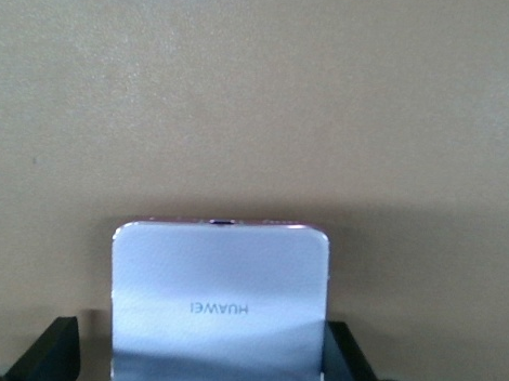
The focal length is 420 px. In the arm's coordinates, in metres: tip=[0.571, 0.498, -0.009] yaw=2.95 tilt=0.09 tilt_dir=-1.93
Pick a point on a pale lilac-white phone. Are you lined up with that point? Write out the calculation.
Pale lilac-white phone: pixel (220, 328)
Spot straight below the gripper: (204, 330)
Offset right in the image ≈ 0.006 m
Offset up in the image ≈ 0.011 m
Image right, in the arm's axes = (cos(yaw), sin(yaw)) = (cos(2.95), sin(2.95)) = (-0.982, 0.190)
Image up, in the arm's axes = (-sin(yaw), cos(yaw)) = (-0.190, -0.982)
Move = offset right * image right + offset up * image up = 0.006 * (-0.982, 0.190) + 0.011 * (-0.190, -0.982) = (-0.008, -0.010) m
Goal = tip + move = (0.571, 0.498) + (-0.008, -0.010) = (0.563, 0.488) m
Distance to move = sqrt((-0.008)^2 + (-0.010)^2) = 0.013 m
Lined up (within 0.02 m)? 0.013 < 0.02, so yes
